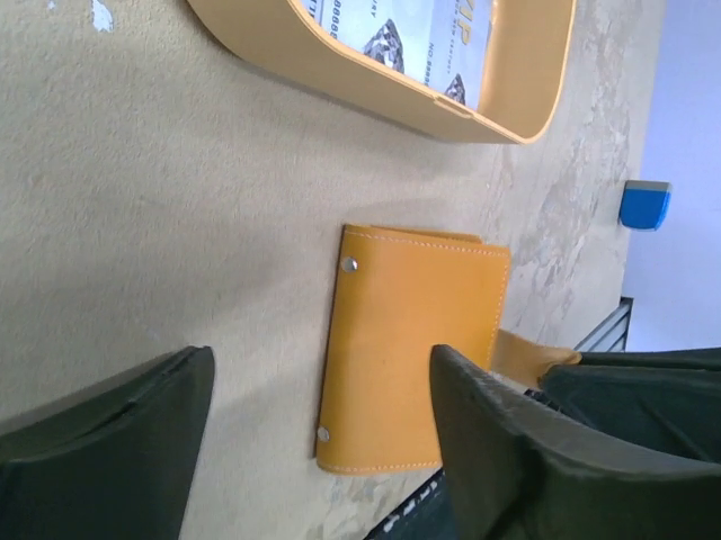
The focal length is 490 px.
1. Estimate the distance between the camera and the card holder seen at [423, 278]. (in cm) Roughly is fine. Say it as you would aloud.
Twenty centimetres.
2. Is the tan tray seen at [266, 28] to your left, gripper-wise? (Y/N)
Y.
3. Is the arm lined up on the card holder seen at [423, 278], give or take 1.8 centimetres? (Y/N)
N.
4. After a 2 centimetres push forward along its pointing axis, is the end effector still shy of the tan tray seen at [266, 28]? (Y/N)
Y.
